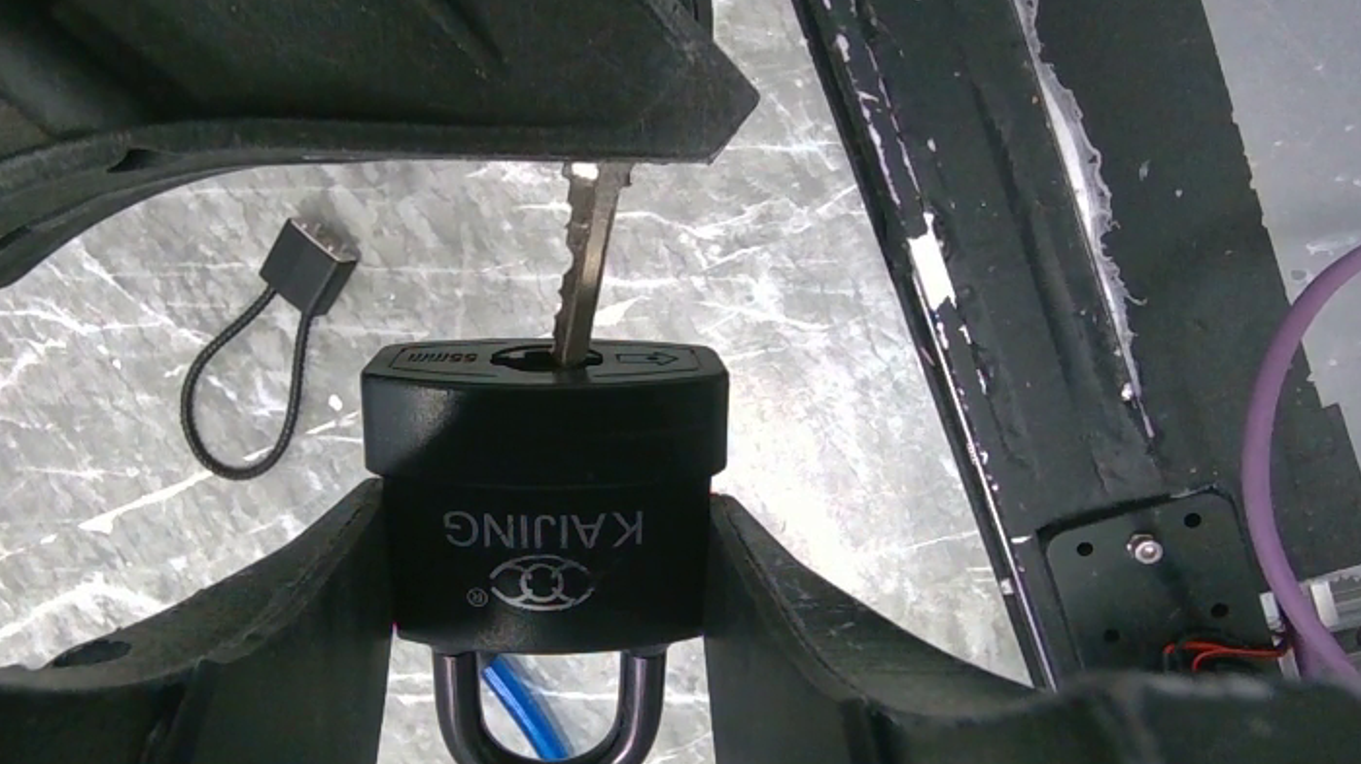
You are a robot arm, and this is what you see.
[request] the black padlock seen at (x=549, y=463), width
[reply] 2.0 inches
[request] Straight-line distance, the black padlock seen at (x=549, y=463) to the key seen at (x=601, y=179)?
[reply] 1.7 inches
